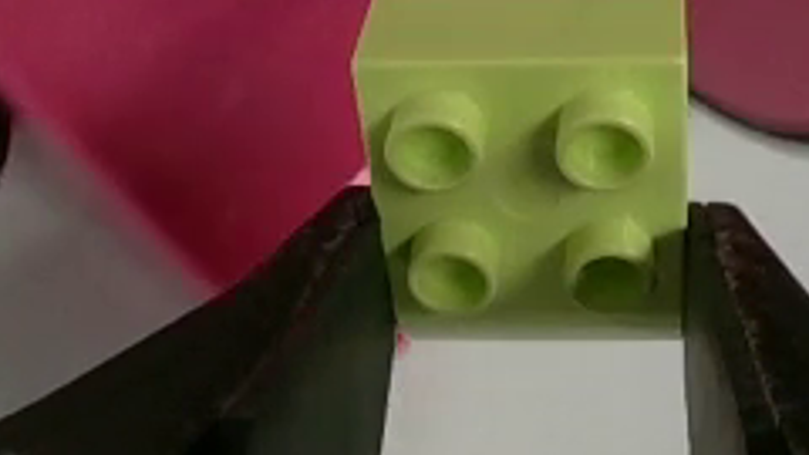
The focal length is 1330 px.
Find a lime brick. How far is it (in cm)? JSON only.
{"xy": [520, 82], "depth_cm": 12.9}
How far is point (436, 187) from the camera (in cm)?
13.1
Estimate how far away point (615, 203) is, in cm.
13.6
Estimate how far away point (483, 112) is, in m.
0.130
